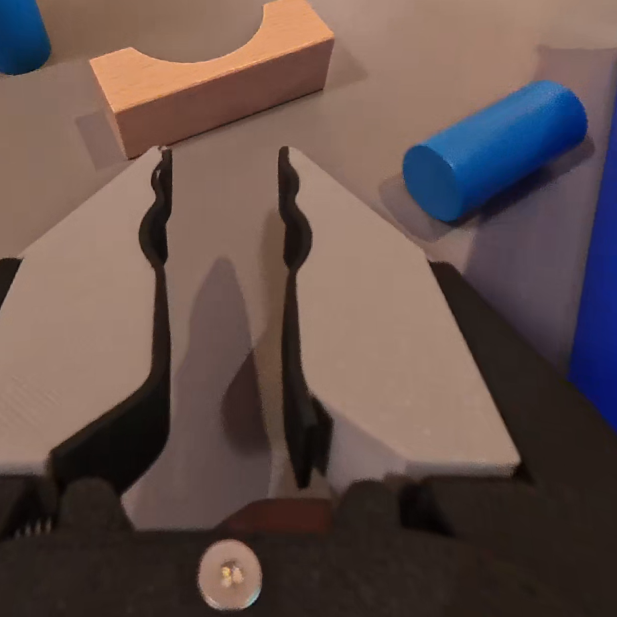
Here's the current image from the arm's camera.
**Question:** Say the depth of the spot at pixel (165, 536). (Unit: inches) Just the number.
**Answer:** 2.3

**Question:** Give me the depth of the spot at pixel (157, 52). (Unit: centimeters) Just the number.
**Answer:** 21.9

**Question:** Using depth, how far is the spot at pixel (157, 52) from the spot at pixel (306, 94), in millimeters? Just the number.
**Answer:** 71

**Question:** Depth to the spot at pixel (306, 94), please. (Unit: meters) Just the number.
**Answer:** 0.221

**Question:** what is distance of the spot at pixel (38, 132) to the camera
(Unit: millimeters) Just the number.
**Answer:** 196

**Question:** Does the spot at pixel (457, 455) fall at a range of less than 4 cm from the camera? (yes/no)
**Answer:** no

